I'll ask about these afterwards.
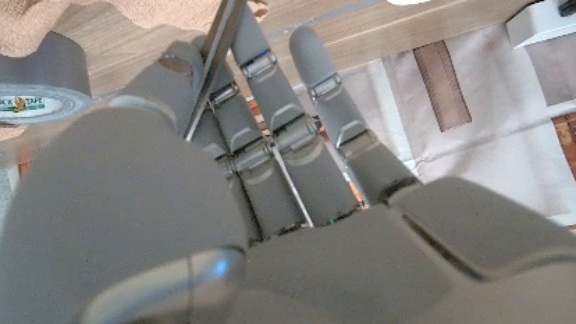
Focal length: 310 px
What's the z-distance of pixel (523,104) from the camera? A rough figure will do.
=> roughly 56 centimetres
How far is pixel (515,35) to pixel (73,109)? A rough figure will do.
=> roughly 66 centimetres
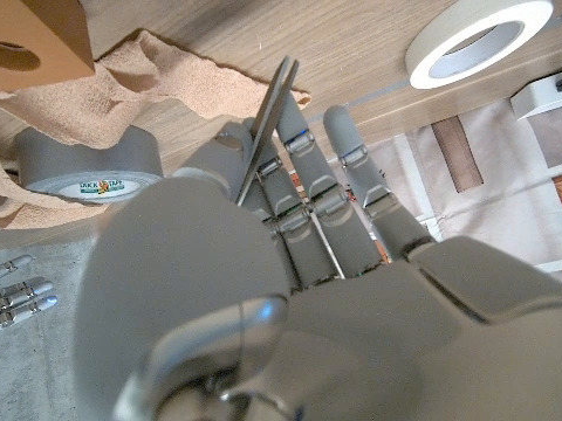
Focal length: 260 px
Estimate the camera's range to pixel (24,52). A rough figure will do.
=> roughly 14 centimetres
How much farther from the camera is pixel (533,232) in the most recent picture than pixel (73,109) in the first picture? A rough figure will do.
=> 18 centimetres
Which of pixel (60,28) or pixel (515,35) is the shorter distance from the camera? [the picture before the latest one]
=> pixel (60,28)
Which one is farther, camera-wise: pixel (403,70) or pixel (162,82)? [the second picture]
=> pixel (403,70)
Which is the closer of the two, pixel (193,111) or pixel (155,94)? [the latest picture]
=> pixel (155,94)
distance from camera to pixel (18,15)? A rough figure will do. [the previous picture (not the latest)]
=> roughly 18 centimetres
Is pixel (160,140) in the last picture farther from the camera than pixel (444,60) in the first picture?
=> no
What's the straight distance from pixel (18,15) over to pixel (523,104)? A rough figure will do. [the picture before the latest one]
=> roughly 68 centimetres
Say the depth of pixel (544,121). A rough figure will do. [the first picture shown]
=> roughly 56 centimetres
